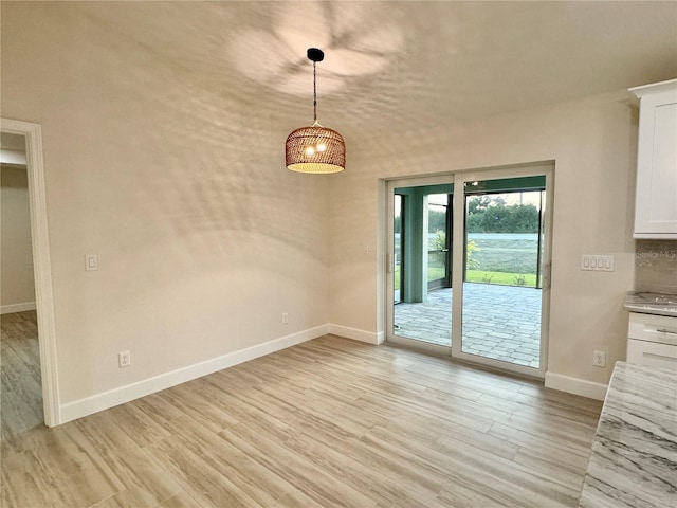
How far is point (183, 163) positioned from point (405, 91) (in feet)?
7.05

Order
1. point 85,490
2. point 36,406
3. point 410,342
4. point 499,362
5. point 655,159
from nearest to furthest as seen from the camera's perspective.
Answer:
point 85,490
point 655,159
point 36,406
point 499,362
point 410,342

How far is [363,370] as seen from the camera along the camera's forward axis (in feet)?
11.7

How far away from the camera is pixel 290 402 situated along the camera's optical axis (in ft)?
9.55

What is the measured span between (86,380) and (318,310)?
2673mm

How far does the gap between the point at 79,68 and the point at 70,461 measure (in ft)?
9.06

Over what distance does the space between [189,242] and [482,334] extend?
345 cm

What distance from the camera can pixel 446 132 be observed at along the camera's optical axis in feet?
11.9

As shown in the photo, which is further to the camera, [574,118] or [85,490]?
[574,118]

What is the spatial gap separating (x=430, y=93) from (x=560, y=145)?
1.23m

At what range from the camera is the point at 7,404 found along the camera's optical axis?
2.85m

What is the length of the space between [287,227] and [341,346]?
1652 millimetres

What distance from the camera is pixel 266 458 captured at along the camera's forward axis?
2199mm

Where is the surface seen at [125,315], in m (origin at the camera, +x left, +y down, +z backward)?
(1.81, 0.53, -2.90)

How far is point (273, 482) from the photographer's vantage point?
1996 millimetres

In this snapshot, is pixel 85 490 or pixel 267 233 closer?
pixel 85 490

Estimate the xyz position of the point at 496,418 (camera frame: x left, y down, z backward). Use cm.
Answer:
(-122, 126, -262)

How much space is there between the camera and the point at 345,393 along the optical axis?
3.07 metres

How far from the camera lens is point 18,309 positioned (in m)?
6.18

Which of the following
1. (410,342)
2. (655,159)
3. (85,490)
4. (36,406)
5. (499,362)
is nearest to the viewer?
(85,490)

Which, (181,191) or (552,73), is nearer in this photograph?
(552,73)

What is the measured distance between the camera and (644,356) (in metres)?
2.40

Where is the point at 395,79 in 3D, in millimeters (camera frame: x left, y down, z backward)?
(-473, -1454, -2848)
